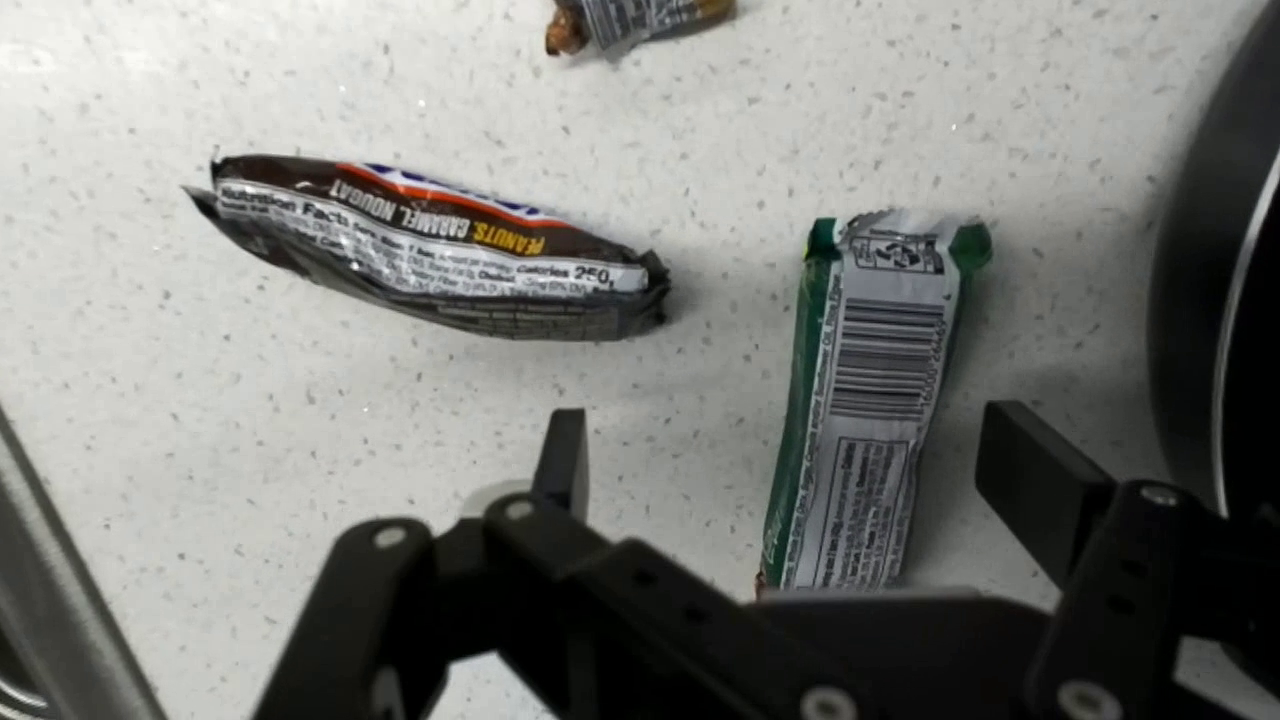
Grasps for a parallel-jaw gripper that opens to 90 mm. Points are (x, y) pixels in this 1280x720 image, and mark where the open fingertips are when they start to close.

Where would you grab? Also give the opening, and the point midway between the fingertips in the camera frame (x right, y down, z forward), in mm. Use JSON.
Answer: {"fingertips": [[431, 337], [456, 140]], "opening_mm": 57, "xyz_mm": [-57, -30, 205]}

